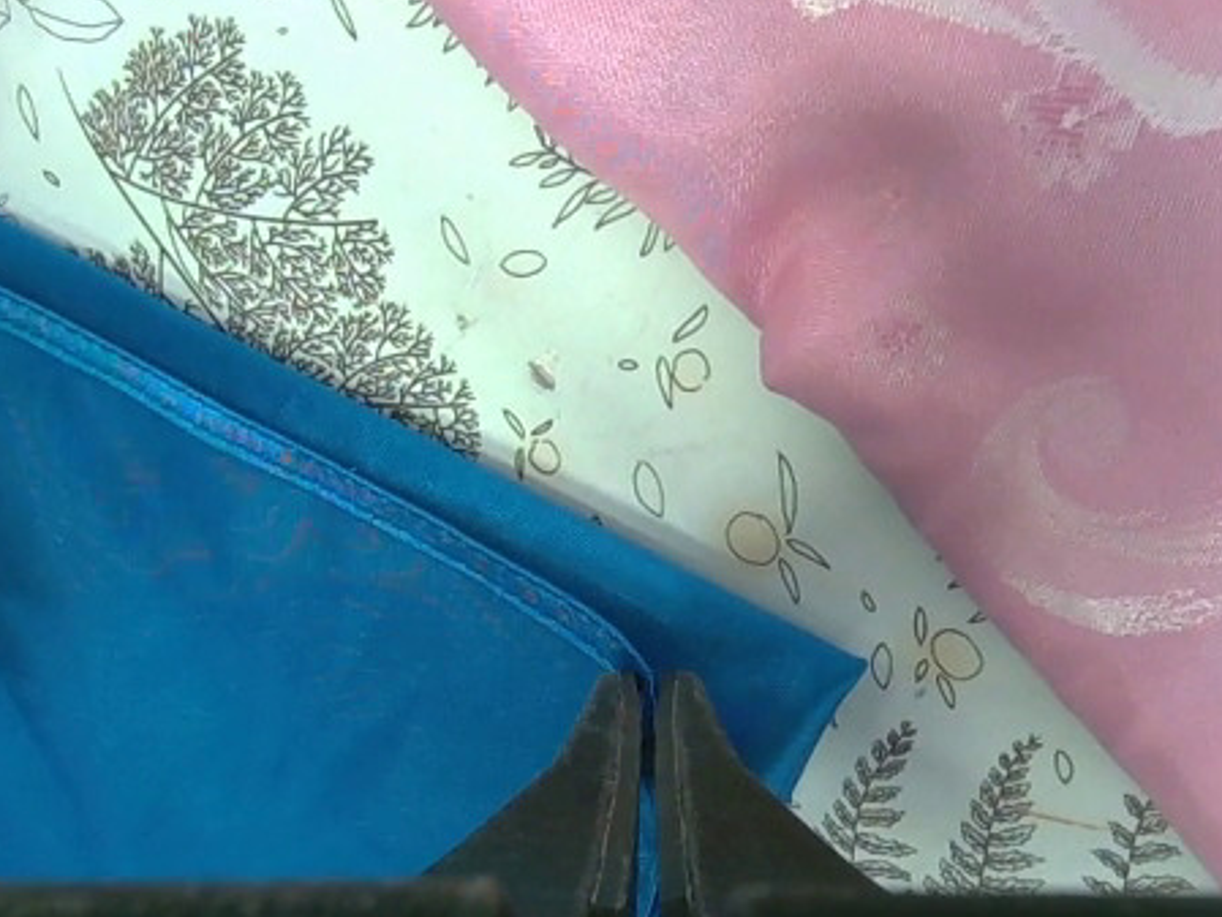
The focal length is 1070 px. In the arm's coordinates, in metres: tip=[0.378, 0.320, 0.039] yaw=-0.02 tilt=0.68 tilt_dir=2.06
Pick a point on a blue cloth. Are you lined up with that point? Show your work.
Blue cloth: at (210, 629)
Spot straight below the gripper: (694, 656)
Error right in the picture ≈ -0.097 m
Error up in the picture ≈ -0.009 m (measured parallel to the ground, though from here the point appears above the landing spot)
Picture right, in the arm's axes = (cos(yaw), sin(yaw)) = (cos(-0.02), sin(-0.02)) = (1.000, -0.020)
Picture up, in the arm's axes = (-sin(yaw), cos(yaw)) = (0.020, 1.000)
Move = error right · picture right + error up · picture up = -0.097 · (1.000, -0.020) + (-0.009) · (0.020, 1.000) = (-0.097, -0.007) m
New position = tip + move = (0.378, 0.320) + (-0.097, -0.007) = (0.281, 0.313) m
Length of the move = √((-0.097)² + (-0.007)²) = 0.097 m
Lined up (within 0.02 m)? 0.097 ≥ 0.02, so no
